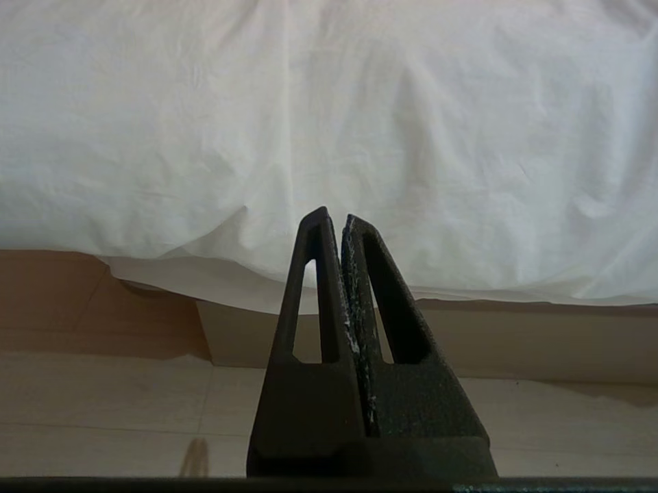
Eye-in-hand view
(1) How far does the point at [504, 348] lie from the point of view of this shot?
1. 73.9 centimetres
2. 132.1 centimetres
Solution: 1
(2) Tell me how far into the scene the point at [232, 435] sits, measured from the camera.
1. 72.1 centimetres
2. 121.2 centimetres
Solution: 1
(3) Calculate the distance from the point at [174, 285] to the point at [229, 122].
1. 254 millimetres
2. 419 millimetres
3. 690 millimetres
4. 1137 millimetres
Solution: 1
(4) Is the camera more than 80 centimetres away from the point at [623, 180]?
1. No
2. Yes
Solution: 1
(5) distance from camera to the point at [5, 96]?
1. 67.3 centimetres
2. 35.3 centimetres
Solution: 2
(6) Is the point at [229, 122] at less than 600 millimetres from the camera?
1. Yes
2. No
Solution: 1
